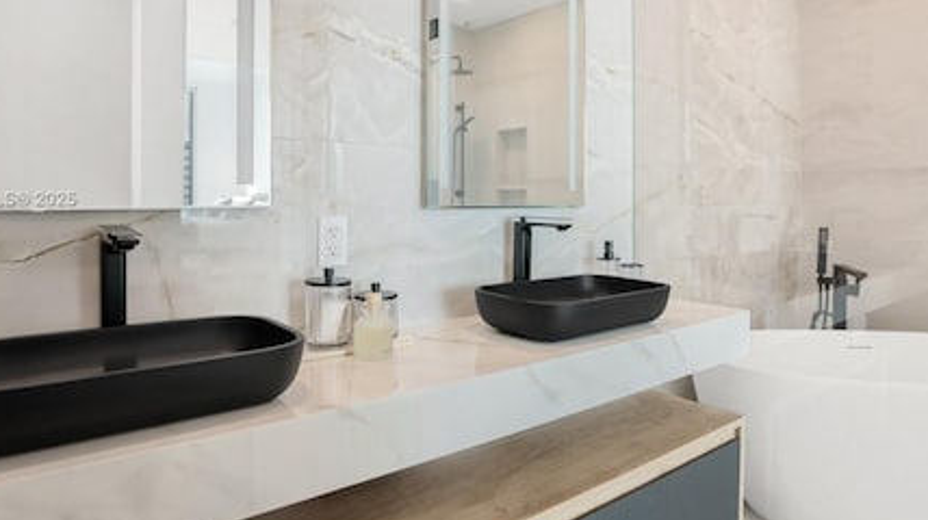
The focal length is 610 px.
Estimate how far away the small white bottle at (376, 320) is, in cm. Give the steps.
Edge pixels: (376, 281), (371, 360)
Real span ~ 16.8 cm
Span in the image = sqrt((376 - 371)**2 + (360 - 281)**2) = 79 px
Distance = focal length * real span / span in the image = 610 * 16.8 / 79 = 129.7 cm
